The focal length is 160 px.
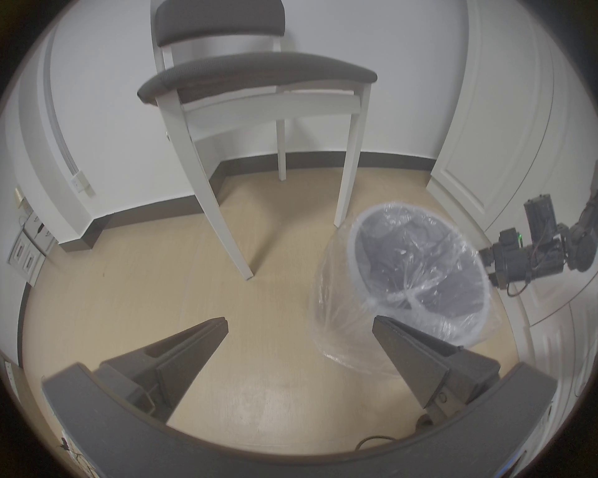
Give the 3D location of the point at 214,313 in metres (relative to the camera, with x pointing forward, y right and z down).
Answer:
(0.361, -0.212, 0.187)

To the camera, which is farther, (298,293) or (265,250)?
(265,250)

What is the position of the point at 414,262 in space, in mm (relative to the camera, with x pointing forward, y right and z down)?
(247, 207, 41)

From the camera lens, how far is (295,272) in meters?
0.436

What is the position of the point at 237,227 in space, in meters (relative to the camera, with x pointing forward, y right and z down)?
(0.548, -0.216, -0.045)

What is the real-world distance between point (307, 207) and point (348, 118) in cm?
48.3

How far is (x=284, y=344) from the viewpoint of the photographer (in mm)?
319

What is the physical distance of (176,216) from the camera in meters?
0.591

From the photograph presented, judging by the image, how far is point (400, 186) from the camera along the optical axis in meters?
0.713

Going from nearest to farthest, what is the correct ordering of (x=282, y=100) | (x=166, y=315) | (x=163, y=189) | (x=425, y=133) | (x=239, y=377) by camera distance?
(x=282, y=100) → (x=239, y=377) → (x=166, y=315) → (x=163, y=189) → (x=425, y=133)

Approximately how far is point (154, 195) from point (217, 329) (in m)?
0.715

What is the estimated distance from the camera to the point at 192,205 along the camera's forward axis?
1.853ft

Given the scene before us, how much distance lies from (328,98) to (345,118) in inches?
21.49

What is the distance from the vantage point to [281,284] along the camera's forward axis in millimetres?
413

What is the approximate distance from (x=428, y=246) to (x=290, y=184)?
1.987ft

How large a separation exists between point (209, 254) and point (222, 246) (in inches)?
1.98

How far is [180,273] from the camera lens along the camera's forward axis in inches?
16.83

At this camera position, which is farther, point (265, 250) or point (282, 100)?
point (265, 250)

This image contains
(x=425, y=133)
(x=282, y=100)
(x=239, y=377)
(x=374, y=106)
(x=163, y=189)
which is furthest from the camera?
(x=425, y=133)

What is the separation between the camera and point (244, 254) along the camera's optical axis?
1.555 feet

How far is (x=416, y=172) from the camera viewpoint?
2.694ft

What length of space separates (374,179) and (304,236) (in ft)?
1.725

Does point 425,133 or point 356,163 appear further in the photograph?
point 425,133
